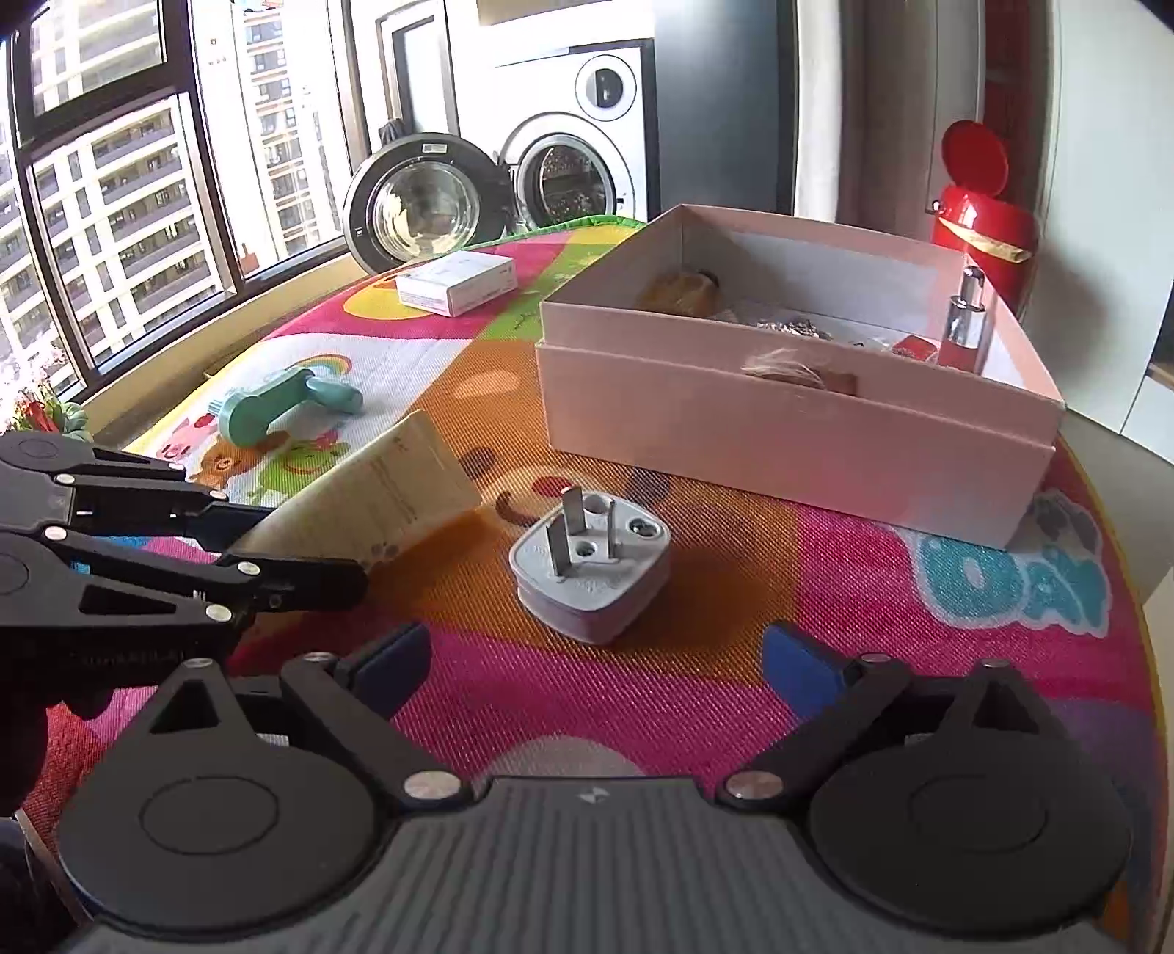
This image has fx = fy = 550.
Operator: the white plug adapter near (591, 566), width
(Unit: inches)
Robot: About 1.9 in
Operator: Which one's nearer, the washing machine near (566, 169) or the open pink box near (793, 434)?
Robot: The open pink box
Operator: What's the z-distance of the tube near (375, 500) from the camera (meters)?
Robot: About 0.184 m
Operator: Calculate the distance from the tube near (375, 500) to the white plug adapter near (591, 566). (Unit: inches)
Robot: About 3.3 in
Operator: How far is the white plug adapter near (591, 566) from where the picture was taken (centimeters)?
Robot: About 15.9 cm
